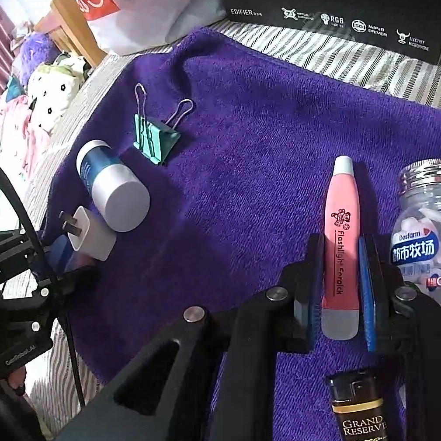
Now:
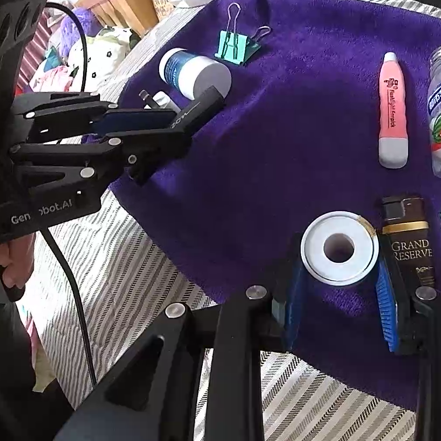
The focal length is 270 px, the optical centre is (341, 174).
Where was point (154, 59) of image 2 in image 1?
[72, 152]
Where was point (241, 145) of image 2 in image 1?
[171, 287]
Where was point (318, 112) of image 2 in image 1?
[250, 253]
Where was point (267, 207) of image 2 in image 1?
hidden
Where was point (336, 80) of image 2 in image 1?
[270, 200]
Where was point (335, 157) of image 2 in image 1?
hidden
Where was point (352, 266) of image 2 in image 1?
out of view
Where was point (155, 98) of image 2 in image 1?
[76, 216]
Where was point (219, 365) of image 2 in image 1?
on the gripper
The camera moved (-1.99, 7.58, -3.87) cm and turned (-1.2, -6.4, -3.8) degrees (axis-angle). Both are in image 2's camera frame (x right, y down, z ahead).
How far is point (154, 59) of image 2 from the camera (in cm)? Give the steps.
Match in image 1: (72, 152)
Lens distortion: too large to triangulate
Depth by eye ≈ 19.7 cm
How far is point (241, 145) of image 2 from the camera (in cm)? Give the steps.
Match in image 1: (171, 287)
Lens distortion: too large to triangulate
Depth by eye ≈ 17.2 cm
